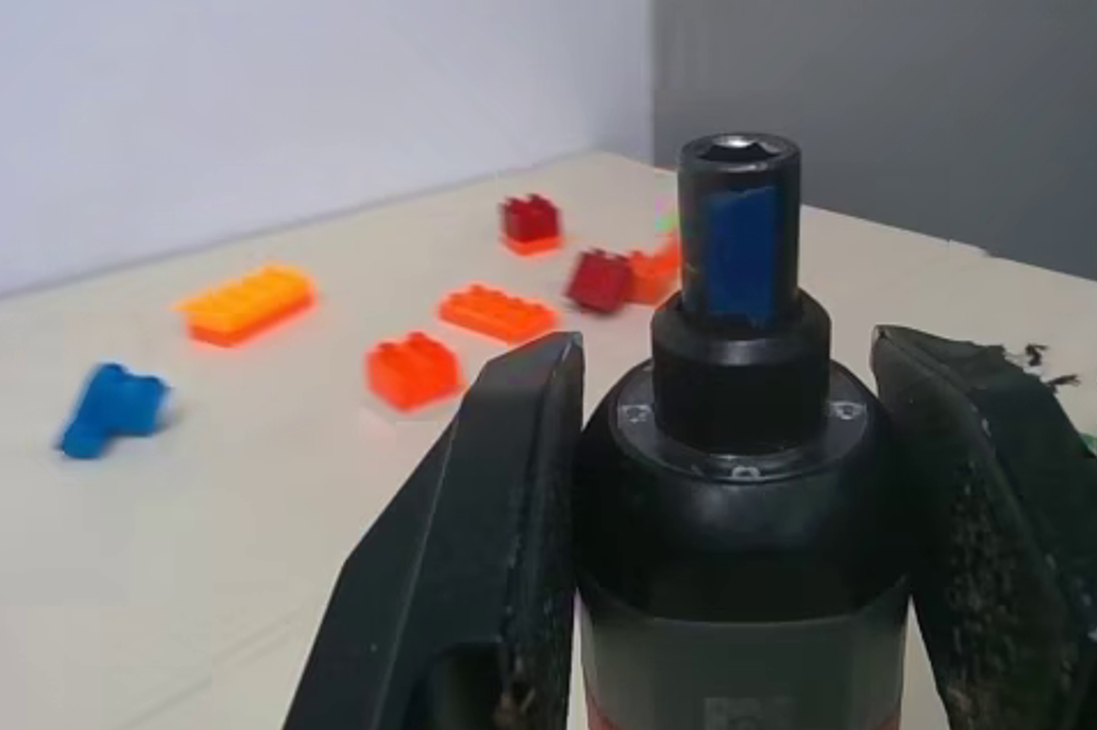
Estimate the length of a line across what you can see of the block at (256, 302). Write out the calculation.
Real span ~ 7.1 cm
Edge pixels: (189, 331), (310, 280)
Apparent span = sqrt((310 - 189)**2 + (331 - 280)**2) = 131 px
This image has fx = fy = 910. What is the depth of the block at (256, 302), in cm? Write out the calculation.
Depth = focal length * real span / apparent span = 910 * 7.1 / 131 = 49.3 cm
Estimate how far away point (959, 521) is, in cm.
7.2
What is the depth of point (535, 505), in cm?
6.8
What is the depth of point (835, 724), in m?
0.082
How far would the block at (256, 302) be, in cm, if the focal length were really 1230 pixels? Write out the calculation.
Depth = focal length * real span / apparent span = 1230 * 7.1 / 131 = 66.7 cm
